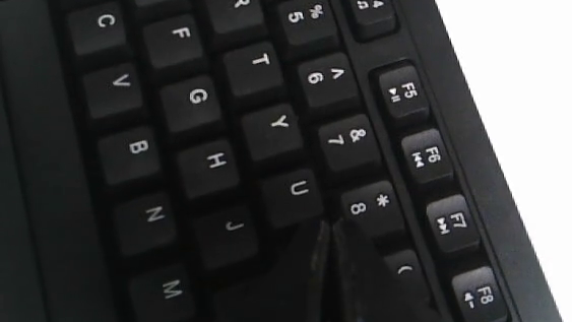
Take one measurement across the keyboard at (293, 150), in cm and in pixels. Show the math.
Physical size ≈ 12.5 cm
Edge pixels: (19, 163), (488, 142)
Apparent size = √((488 − 19)² + (163 − 142)²) = 469 px
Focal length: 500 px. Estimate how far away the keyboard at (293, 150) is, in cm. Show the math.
Depth = focal length × physical size / apparent size = 500 × 12.5 / 469 = 13.3 cm
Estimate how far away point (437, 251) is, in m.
0.13
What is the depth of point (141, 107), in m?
0.14
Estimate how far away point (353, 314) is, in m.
0.07
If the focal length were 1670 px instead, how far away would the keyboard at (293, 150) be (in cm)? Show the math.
Depth = focal length × physical size / apparent size = 1670 × 12.5 / 469 = 44.5 cm
